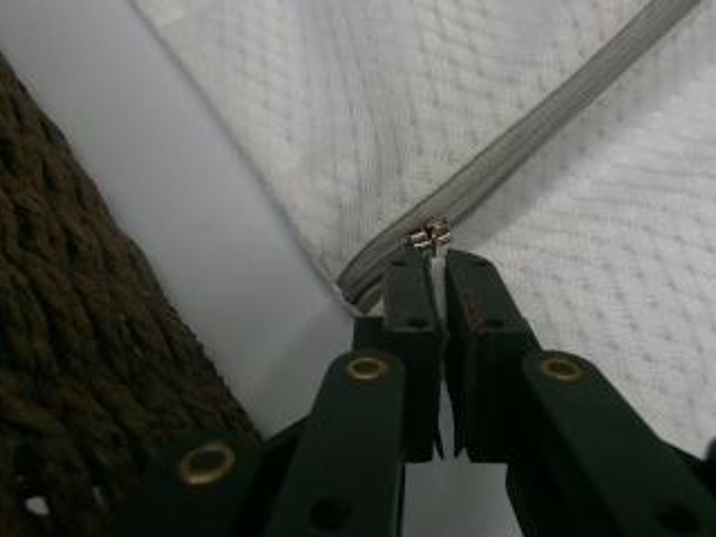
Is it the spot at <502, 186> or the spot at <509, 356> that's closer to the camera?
The spot at <509, 356>
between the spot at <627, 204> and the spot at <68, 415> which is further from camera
The spot at <627, 204>
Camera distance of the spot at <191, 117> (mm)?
152 mm
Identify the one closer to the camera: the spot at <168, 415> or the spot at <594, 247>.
The spot at <168, 415>
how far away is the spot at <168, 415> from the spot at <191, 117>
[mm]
95 mm
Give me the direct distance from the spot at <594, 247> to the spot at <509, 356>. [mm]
63 mm
